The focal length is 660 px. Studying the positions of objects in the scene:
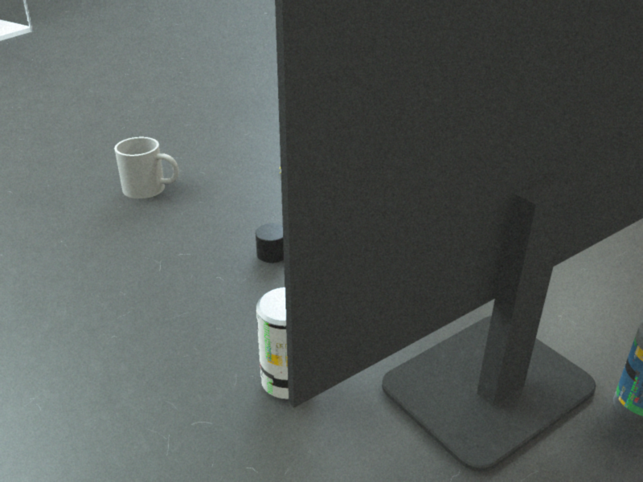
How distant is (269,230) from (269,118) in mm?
532

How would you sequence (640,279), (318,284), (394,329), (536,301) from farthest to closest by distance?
(640,279) > (536,301) > (394,329) > (318,284)

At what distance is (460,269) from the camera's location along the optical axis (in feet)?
2.075

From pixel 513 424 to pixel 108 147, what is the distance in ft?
3.210

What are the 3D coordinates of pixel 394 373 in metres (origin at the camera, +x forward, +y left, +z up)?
(0.803, -0.089, -0.161)

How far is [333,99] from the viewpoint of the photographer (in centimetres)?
44.0

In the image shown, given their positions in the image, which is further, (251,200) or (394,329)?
(251,200)

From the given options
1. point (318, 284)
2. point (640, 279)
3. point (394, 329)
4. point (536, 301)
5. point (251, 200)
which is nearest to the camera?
point (318, 284)

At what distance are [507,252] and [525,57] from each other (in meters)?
0.201

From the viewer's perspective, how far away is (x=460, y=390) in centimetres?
77.9

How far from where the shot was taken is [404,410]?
29.95 inches

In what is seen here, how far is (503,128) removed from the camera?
57.0 cm

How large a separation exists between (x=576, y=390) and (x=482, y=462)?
16.8 centimetres

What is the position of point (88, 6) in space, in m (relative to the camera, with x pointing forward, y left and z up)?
(2.274, 0.807, 0.809)

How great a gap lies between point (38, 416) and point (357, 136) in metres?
0.531

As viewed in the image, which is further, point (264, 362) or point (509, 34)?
point (264, 362)

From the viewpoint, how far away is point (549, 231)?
64.8 cm

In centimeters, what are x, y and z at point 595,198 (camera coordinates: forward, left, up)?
(73.5, -30.6, 4.7)

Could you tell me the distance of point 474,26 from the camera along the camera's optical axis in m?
0.490

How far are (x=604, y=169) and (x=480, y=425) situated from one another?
12.32 inches

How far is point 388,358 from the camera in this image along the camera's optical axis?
2.749ft

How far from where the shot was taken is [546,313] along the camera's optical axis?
913 mm
